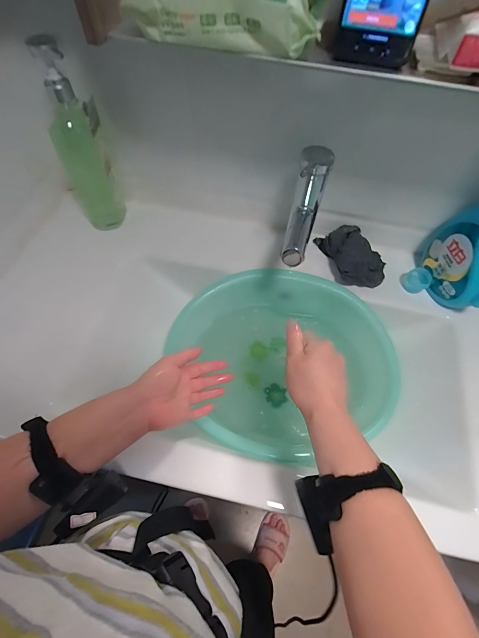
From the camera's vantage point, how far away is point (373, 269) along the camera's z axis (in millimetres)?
543

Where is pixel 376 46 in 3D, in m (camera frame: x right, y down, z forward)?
(0.141, -0.275, 0.338)

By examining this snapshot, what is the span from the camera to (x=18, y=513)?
278mm

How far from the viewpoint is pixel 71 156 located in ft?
1.888

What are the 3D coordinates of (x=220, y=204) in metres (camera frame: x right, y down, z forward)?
(-0.040, -0.231, 0.661)

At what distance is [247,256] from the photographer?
69.0cm

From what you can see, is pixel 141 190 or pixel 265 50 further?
pixel 141 190

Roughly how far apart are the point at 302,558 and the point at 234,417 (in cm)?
80.8

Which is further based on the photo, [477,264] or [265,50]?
[477,264]

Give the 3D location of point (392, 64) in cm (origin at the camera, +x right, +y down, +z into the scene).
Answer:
(16.1, -26.4, 34.4)

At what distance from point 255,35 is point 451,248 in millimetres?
419

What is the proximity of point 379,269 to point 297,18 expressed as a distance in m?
0.363

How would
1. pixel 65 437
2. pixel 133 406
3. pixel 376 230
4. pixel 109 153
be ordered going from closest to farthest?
pixel 65 437 < pixel 133 406 < pixel 109 153 < pixel 376 230

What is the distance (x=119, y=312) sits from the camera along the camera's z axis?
0.646 m

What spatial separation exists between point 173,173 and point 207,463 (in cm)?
52.6

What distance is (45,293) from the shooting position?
0.587 m

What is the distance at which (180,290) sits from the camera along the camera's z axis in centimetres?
64.0

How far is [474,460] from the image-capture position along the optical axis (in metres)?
0.440

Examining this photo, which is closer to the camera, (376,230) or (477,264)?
(477,264)

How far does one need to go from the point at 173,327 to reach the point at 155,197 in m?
0.284

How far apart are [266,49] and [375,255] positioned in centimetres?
35.3

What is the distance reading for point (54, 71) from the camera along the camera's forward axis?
45.3 centimetres

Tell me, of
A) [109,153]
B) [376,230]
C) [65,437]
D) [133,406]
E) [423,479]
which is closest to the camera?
[65,437]
